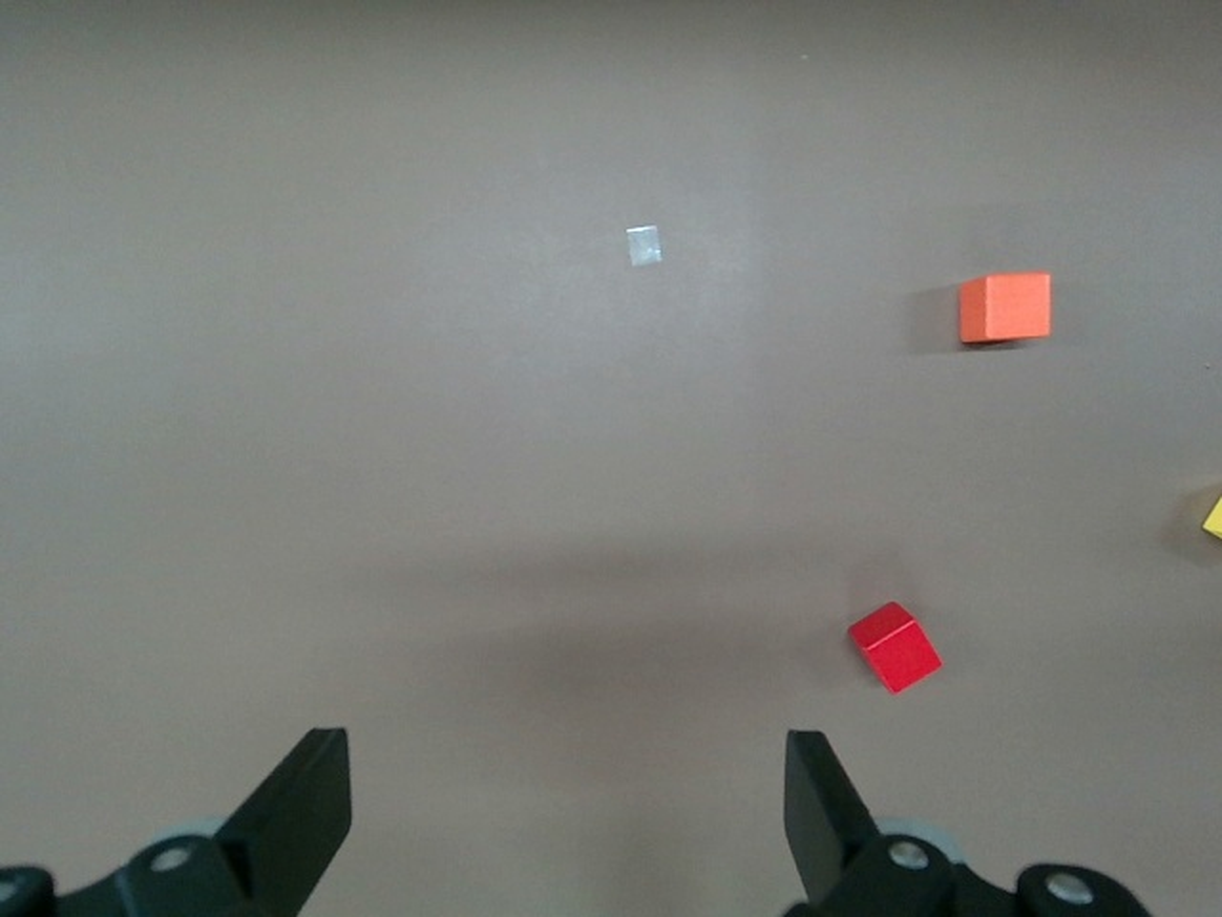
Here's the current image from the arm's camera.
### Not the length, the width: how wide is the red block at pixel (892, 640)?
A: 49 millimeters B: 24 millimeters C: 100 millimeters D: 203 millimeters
A

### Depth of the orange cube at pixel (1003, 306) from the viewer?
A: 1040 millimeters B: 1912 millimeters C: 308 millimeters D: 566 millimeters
D

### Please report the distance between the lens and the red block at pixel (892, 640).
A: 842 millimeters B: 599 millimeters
B

